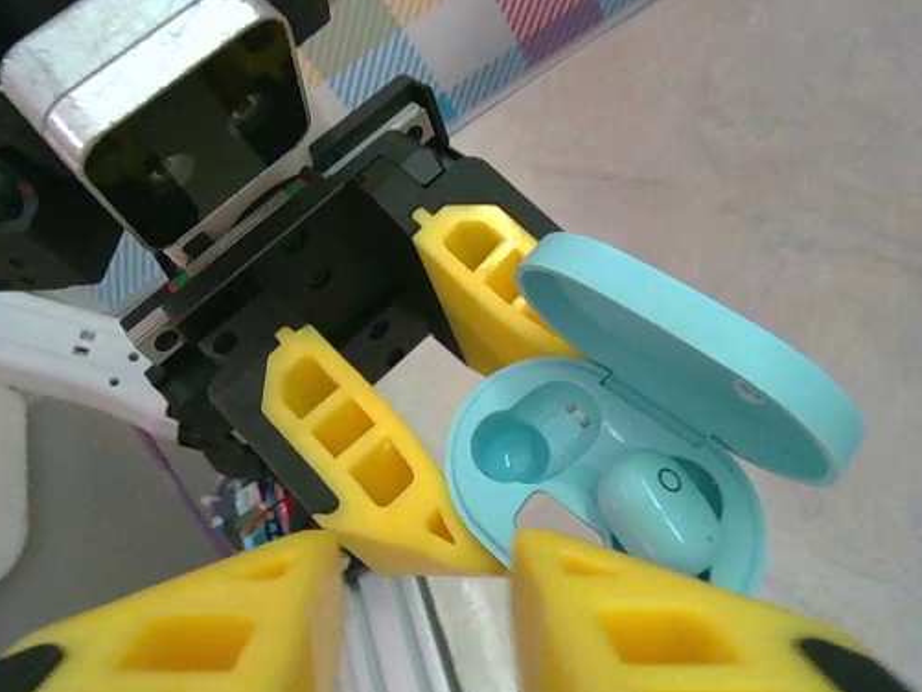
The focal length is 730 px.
1. Horizontal alignment with the light blue earbud at (661, 518) requires moving which way, left or right?
right
2. How much farther forward along the tool axis is the case at (722, 407) than the fingertips, in millimetres? Roughly is fine.
29
3. What left-right and up-down translation of the end effector aligns it with the case at (722, 407), leaving depth alone, in millimetres? Roughly is fine. Use signs: + is right and down.
48, -5
4. How far must I push the gripper forward so the fingertips line up with the light blue earbud at (661, 518), in millimetres? Roughly is fine.
20
